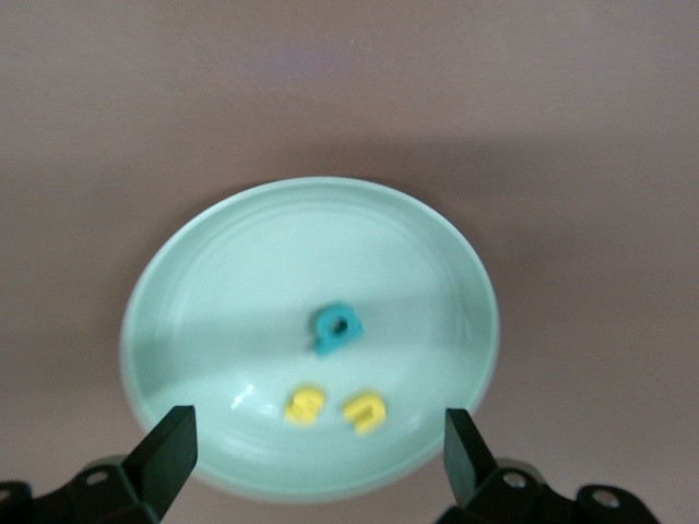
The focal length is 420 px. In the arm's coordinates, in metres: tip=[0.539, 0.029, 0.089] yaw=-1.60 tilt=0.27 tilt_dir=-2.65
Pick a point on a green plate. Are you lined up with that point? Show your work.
Green plate: at (209, 296)
Going straight down, the gripper lands at: (311, 318)
Gap right in the picture ≈ -0.054 m
Gap up in the picture ≈ 0.018 m
Picture right, in the arm's axes = (cos(yaw), sin(yaw)) = (cos(-1.60), sin(-1.60)) = (-0.029, -1.000)
Picture up, in the arm's axes = (-sin(yaw), cos(yaw)) = (1.000, -0.029)
Move = gap right * picture right + gap up * picture up = -0.054 * (-0.029, -1.000) + 0.018 * (1.000, -0.029) = (0.020, 0.053) m
Target = tip + move = (0.539, 0.029) + (0.020, 0.053) = (0.559, 0.082) m
Distance to move = sqrt(0.020^2 + 0.053^2) = 0.057 m
Lined up (within 0.02 m)? 0.057 >= 0.02, so no
